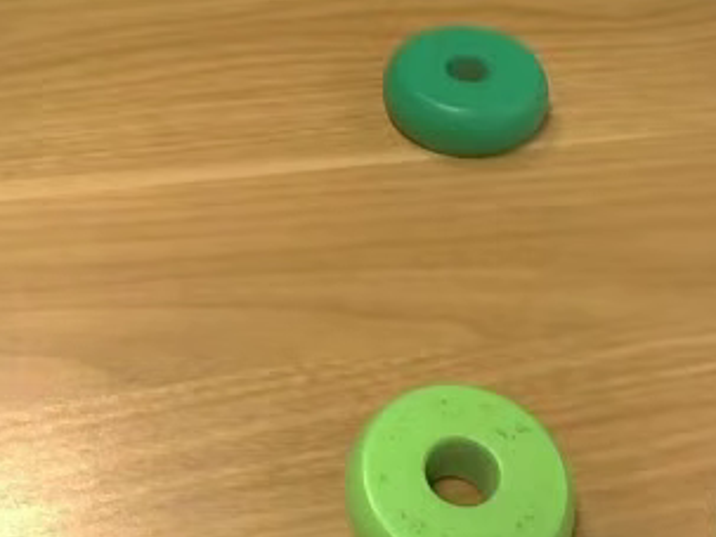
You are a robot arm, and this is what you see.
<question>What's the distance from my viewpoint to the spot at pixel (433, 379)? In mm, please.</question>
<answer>260 mm</answer>
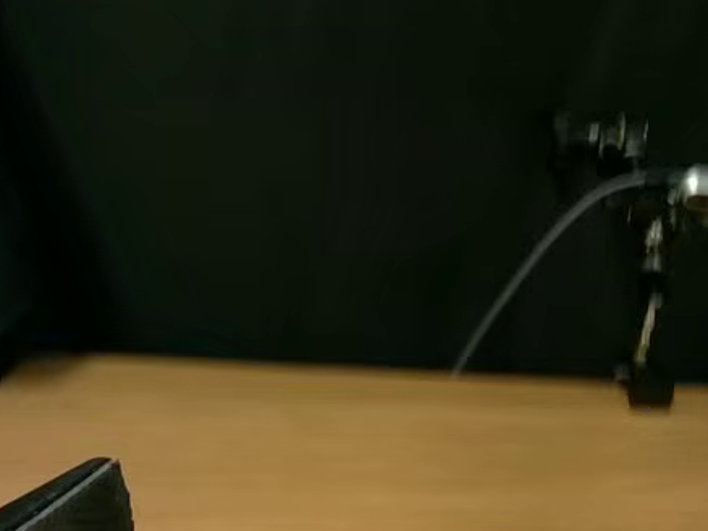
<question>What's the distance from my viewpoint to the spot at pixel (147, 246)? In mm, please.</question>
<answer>750 mm</answer>
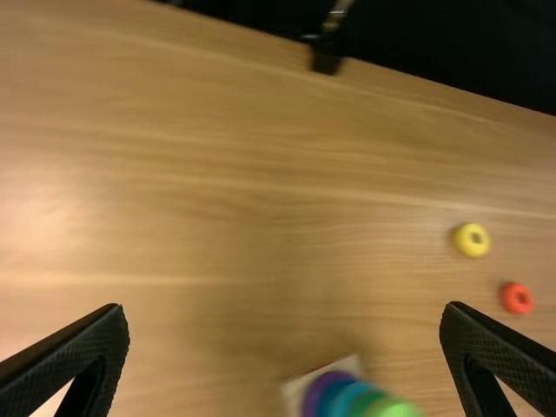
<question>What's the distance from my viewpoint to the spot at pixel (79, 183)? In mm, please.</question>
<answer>324 mm</answer>
